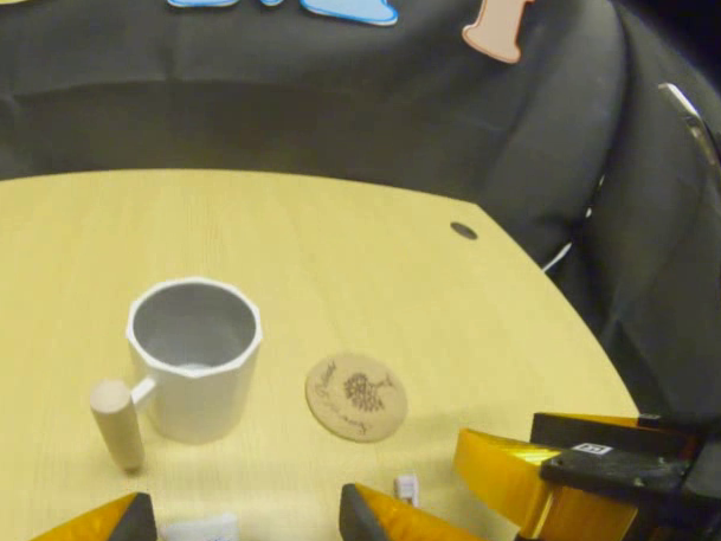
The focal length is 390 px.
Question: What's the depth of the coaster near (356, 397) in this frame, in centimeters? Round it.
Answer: about 26 centimeters

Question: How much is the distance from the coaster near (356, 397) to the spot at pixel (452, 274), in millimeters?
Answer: about 296 millimeters

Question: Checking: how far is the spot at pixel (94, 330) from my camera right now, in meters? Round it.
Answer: about 0.23 meters

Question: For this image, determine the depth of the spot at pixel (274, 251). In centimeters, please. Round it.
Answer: about 42 centimeters

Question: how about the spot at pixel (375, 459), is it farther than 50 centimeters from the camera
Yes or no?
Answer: no

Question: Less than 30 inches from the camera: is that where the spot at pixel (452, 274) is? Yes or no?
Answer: yes

